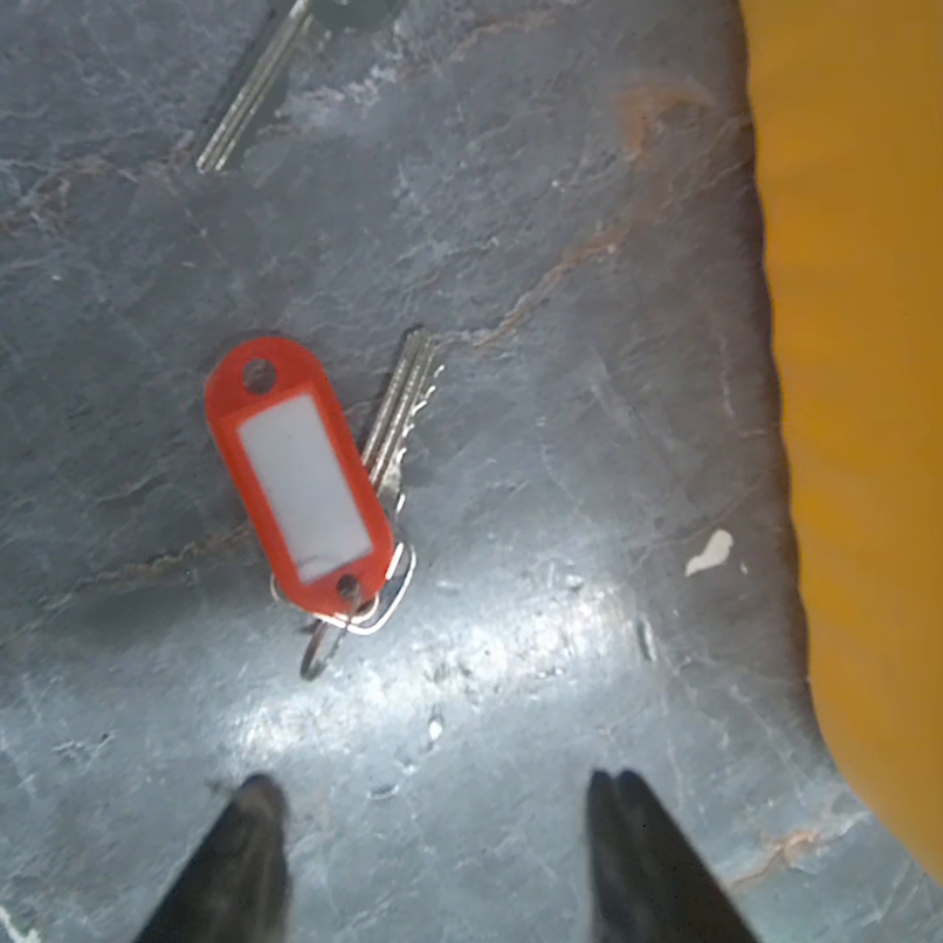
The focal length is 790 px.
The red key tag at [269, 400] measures 2 centimeters across.
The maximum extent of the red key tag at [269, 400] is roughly 5 centimeters.
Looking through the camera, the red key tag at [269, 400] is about 14 centimeters away.
